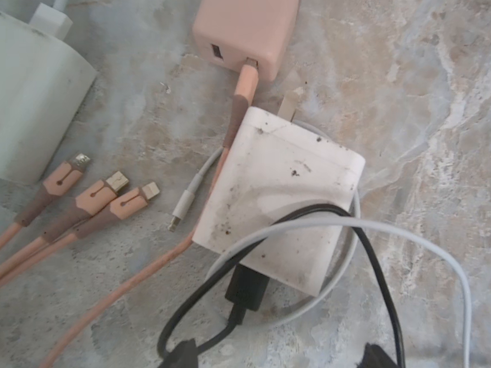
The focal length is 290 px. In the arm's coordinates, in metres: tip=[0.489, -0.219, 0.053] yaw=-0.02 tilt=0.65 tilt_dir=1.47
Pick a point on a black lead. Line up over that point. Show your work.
Black lead: at (245, 289)
Spot straight below the gripper: (271, 321)
Gap right in the picture ≈ -0.011 m
Gap up in the picture ≈ 0.016 m
Picture right, in the arm's axes = (cos(yaw), sin(yaw)) = (cos(-0.02), sin(-0.02)) = (1.000, -0.020)
Picture up, in the arm's axes = (-sin(yaw), cos(yaw)) = (0.020, 1.000)
Move = gap right * picture right + gap up * picture up = -0.011 * (1.000, -0.020) + 0.016 * (0.020, 1.000) = (-0.011, 0.016) m
Target = tip + move = (0.489, -0.219) + (-0.011, 0.016) = (0.478, -0.203) m
Distance to move = sqrt((-0.011)^2 + 0.016^2) = 0.019 m
Lined up already (within 0.02 m)? 0.019 < 0.02, so yes
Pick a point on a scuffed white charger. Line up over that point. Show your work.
Scuffed white charger: at (278, 183)
Spot straight below the gripper: (271, 321)
Gap right in the picture ≈ 0.002 m
Gap up in the picture ≈ 0.055 m
Picture right, in the arm's axes = (cos(yaw), sin(yaw)) = (cos(-0.02), sin(-0.02)) = (1.000, -0.020)
Picture up, in the arm's axes = (-sin(yaw), cos(yaw)) = (0.020, 1.000)
Move = gap right * picture right + gap up * picture up = 0.002 * (1.000, -0.020) + 0.055 * (0.020, 1.000) = (0.003, 0.055) m
Target = tip + move = (0.489, -0.219) + (0.003, 0.055) = (0.492, -0.164) m
Distance to move = sqrt(0.003^2 + 0.055^2) = 0.055 m
Lined up already (within 0.02 m)? 0.055 >= 0.02, so no
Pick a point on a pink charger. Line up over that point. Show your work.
Pink charger: at (249, 5)
Spot straight below the gripper: (271, 321)
Gap right in the picture ≈ -0.011 m
Gap up in the picture ≈ 0.131 m
Picture right, in the arm's axes = (cos(yaw), sin(yaw)) = (cos(-0.02), sin(-0.02)) = (1.000, -0.020)
Picture up, in the arm's axes = (-sin(yaw), cos(yaw)) = (0.020, 1.000)
Move = gap right * picture right + gap up * picture up = -0.011 * (1.000, -0.020) + 0.131 * (0.020, 1.000) = (-0.008, 0.131) m
Target = tip + move = (0.489, -0.219) + (-0.008, 0.131) = (0.481, -0.088) m
Distance to move = sqrt((-0.008)^2 + 0.131^2) = 0.131 m
Lined up already (within 0.02 m)? 0.131 >= 0.02, so no
